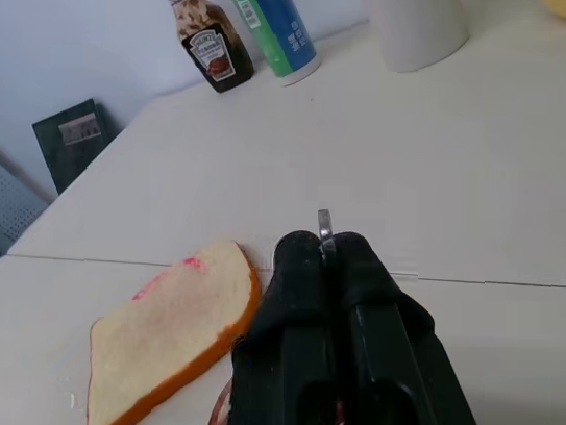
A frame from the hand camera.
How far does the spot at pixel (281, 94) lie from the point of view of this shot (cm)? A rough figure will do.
Around 49 centimetres.
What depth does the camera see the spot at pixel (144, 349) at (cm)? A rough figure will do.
It's 26 centimetres away.
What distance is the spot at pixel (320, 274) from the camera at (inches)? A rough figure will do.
Approximately 3 inches.
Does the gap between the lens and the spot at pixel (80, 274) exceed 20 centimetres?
yes
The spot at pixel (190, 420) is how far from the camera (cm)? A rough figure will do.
Around 22 centimetres.
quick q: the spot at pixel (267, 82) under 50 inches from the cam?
yes
